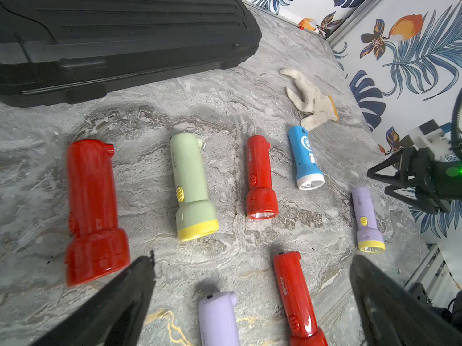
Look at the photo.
Query: The blue flashlight seen at (309, 175): still ahead of the fingertips after they advance 30 centimeters in the direction they face?
Result: No.
Query: State the up/down offset of the lilac flashlight seen at (218, 329) from the gripper's pointing line in the gripper's frame.
Result: Down by 15.7 centimeters.
Query: What's the distance from my viewpoint to the lilac flashlight seen at (218, 329)?
Result: 20.8 centimeters.
Query: Give me the side offset to the lilac flashlight seen at (218, 329), measured from the fingertips.
Result: Left by 3.4 centimeters.
Query: Left or right of the claw is the blue flashlight seen at (309, 175)?
Result: Right.
